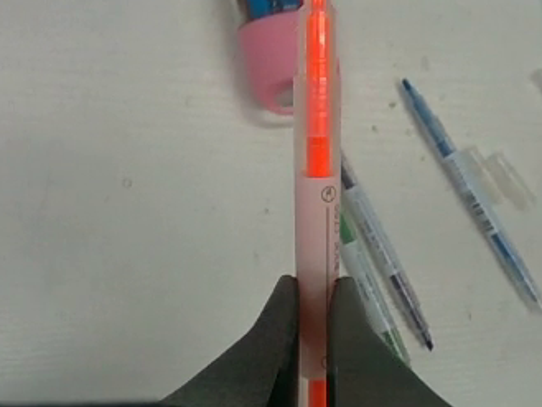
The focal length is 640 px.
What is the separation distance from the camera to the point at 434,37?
1.082 feet

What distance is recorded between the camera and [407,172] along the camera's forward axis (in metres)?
0.325

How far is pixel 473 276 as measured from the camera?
1.079ft

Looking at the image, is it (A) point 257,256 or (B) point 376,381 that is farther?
(A) point 257,256

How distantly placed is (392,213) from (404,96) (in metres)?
0.060

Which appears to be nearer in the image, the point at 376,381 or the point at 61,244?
the point at 376,381

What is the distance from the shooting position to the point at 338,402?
0.263 feet

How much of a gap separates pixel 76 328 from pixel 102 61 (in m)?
0.121

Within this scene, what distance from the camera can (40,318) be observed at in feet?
0.971

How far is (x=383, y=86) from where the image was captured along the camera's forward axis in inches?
12.78

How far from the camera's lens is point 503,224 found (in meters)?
0.333

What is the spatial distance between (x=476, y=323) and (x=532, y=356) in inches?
1.54

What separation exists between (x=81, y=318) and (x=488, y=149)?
21.9cm

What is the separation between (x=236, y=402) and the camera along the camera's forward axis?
3.24 inches

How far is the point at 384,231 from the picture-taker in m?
0.323

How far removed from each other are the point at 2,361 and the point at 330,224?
0.212 meters

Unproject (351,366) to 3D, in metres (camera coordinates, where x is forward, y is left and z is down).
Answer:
(0.093, -0.012, 0.024)

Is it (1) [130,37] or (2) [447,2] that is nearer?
(1) [130,37]

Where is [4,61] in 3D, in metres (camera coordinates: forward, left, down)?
(0.298, 0.116, -0.062)

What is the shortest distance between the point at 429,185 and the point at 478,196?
2.8 centimetres

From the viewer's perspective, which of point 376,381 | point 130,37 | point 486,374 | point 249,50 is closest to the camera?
point 376,381

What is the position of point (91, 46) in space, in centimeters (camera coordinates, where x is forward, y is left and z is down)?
(30.3, 8.0, -7.1)

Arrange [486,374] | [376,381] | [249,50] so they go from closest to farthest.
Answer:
1. [376,381]
2. [249,50]
3. [486,374]
